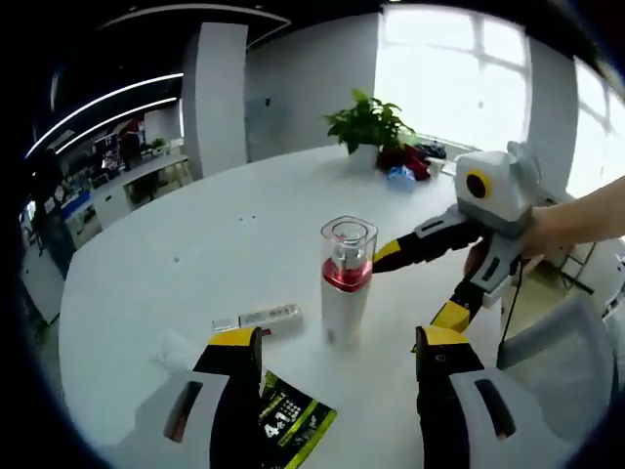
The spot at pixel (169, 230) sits 18 inches from the camera.
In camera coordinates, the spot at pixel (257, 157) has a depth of 123 inches.
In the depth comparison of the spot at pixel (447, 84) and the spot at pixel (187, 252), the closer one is the spot at pixel (187, 252).
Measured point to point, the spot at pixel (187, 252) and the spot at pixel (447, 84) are 94 inches apart.
